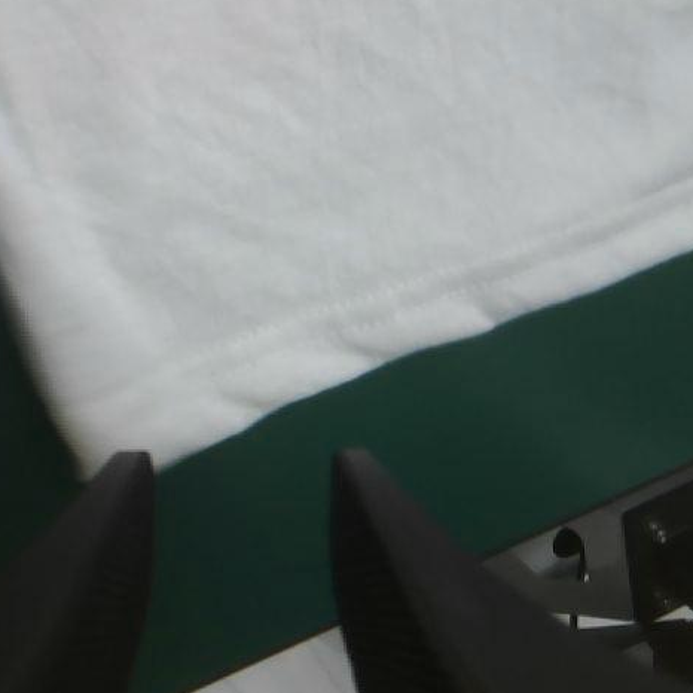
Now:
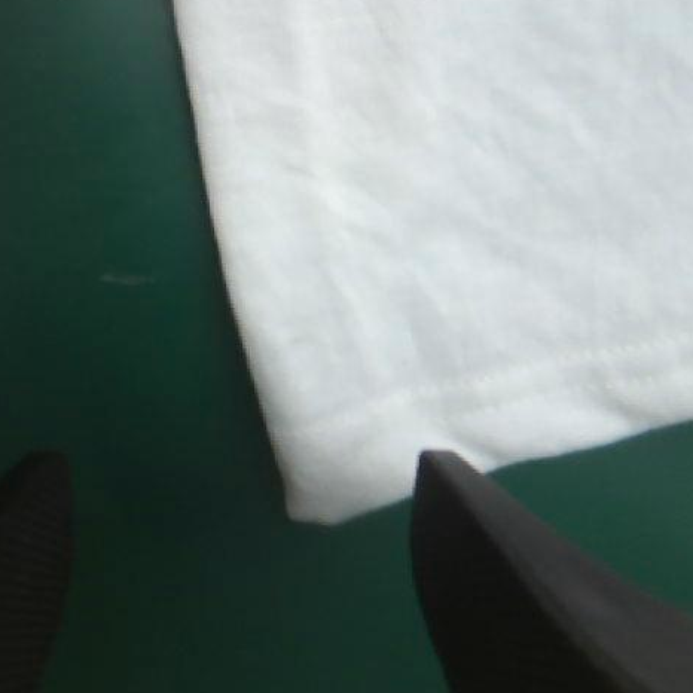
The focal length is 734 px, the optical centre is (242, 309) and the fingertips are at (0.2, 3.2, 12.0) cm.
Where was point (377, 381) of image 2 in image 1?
[144, 358]
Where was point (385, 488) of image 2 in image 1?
[164, 452]
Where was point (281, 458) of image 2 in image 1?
[67, 437]
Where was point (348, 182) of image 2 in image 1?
[83, 187]
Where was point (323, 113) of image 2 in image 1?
[45, 130]
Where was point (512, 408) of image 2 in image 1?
[266, 362]
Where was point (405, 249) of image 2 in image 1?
[149, 240]
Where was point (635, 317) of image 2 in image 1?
[360, 273]
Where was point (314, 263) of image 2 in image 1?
[66, 262]
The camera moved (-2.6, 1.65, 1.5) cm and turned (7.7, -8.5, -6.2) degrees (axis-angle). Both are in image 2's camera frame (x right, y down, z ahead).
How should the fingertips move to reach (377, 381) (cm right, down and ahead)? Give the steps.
Match in image 1: (144, 358)
Lens distortion: small
With the camera's turn undone = (144, 358) rotated by (-7.7, 8.5, 6.2) degrees = (243, 452)
Parallax in x = 243 − 377 = -134 px
Pixels from centre = 243 − 242 = 1 px
Depth = (focal length × move right − pixels from centre × move ahead) ÷ parallax = (734 × (-2.6) − 1 × 1.5) ÷ (-134) = (-1908.4 − 1.5) ÷ (-134) = -1909.9 ÷ (-134) = 14.3 cm
Right of the camera = (x − centre x) × depth ÷ focal length = (377 − 242) × 14.3 ÷ 734 = 2.6 cm
Down from the camera = (y − centre y) × depth ÷ focal length = (381 − 309) × 14.3 ÷ 734 = 1.4 cm
Offset = (right, down, depth) − fingertips = (2.6, 1.4, 14.3) − (0.2, 3.2, 12.0) = (2.4, -1.8, 2.3) cm
Would the fingertips close on that exact spot? no
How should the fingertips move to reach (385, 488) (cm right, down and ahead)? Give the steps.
Match in image 1: (164, 452)
Lens distortion: small
With the camera's turn undone = (164, 452) rotated by (-7.7, 8.5, 6.2) degrees = (251, 553)
Parallax in x = 251 − 385 = -134 px
Pixels from centre = 251 − 242 = 9 px
Depth = (focal length × move right − pixels from centre × move ahead) ÷ parallax = (734 × (-2.6) − 9 × 1.5) ÷ (-134) = (-1908.4 − 13.5) ÷ (-134) = -1921.9 ÷ (-134) = 14.3 cm
Right of the camera = (x − centre x) × depth ÷ focal length = (385 − 242) × 14.3 ÷ 734 = 2.8 cm
Down from the camera = (y − centre y) × depth ÷ focal length = (488 − 309) × 14.3 ÷ 734 = 3.5 cm
Offset = (right, down, depth) − fingertips = (2.8, 3.5, 14.3) − (0.2, 3.2, 12.0) = (2.6, 0.3, 2.3) cm
Would the fingertips close on that exact spot? no
